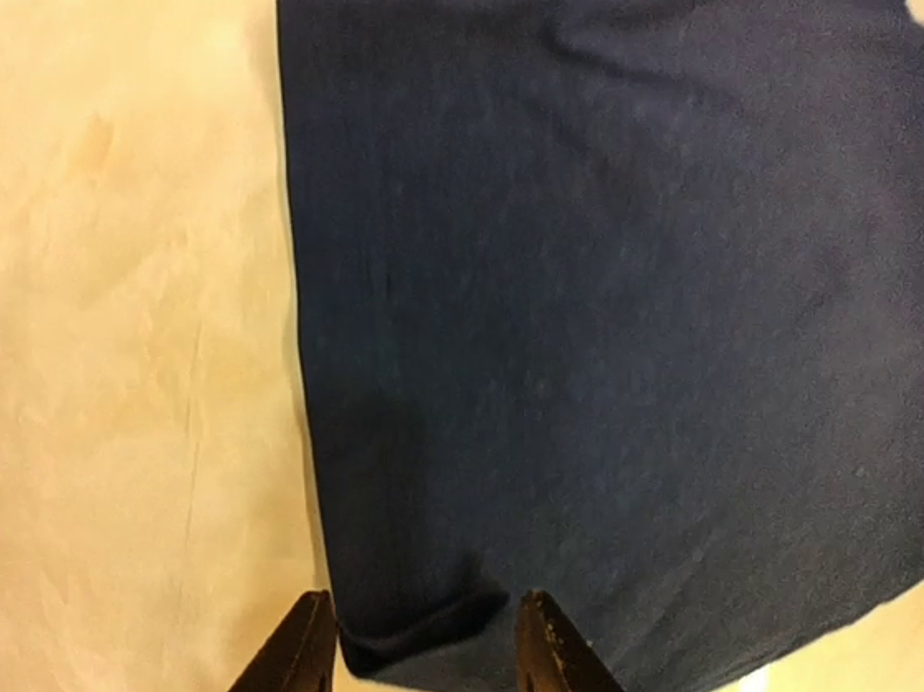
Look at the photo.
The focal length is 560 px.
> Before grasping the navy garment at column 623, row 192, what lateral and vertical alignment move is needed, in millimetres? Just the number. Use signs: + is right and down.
(56, -59)
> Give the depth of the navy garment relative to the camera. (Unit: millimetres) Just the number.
149
